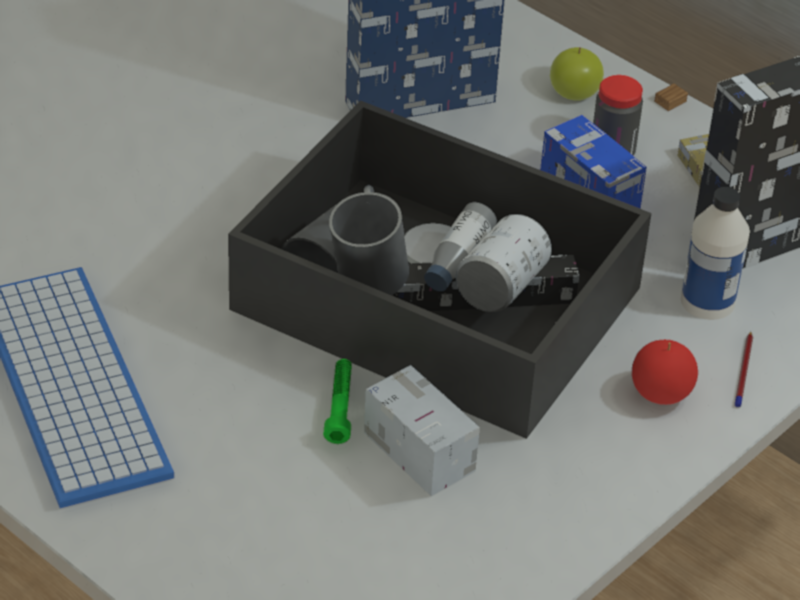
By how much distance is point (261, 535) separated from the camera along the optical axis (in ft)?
7.854

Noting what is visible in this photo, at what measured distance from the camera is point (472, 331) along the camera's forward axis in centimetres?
246.7

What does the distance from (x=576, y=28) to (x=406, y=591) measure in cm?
118.2

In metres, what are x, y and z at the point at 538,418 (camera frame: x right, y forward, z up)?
(0.157, 2.527, -0.134)

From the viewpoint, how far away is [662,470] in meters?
2.489

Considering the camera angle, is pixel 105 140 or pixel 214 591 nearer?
pixel 214 591

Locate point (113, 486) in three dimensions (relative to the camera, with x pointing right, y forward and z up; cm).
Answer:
(-31.1, 241.9, -20.3)

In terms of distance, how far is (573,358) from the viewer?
8.410 feet

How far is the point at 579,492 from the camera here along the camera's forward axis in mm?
2459

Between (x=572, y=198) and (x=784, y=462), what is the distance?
35.19 inches

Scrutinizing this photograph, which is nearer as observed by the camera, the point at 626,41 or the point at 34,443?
the point at 34,443

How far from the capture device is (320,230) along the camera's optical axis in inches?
103.63

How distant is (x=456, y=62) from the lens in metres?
2.902

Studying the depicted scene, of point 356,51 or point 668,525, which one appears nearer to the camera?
point 668,525

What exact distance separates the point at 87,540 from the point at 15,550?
33.60 inches

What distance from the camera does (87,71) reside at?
298.5cm

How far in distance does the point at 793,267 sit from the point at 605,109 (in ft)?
1.026

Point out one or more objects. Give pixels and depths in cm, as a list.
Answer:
- keyboard [76,390]: 252.3 cm
- block [671,97]: 296.8 cm
